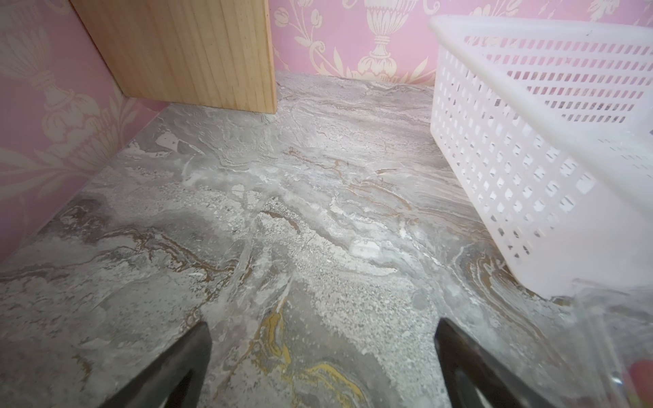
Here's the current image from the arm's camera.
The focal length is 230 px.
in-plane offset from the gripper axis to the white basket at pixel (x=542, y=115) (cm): right by 10.3, up by 7.3
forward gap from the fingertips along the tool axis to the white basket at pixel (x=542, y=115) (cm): 5.1
